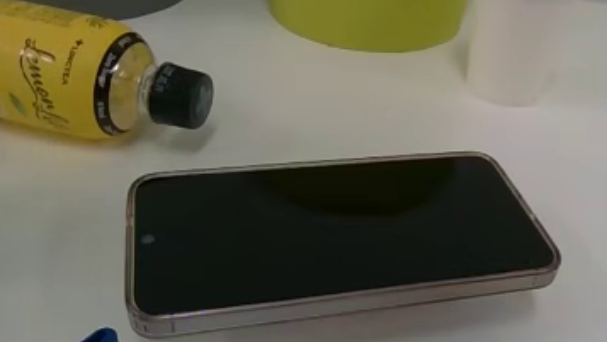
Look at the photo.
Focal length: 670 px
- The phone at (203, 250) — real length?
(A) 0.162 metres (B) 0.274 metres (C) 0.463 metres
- (A)
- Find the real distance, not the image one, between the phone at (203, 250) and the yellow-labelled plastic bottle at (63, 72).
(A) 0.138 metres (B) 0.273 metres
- (A)
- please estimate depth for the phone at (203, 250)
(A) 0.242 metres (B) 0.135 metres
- (A)
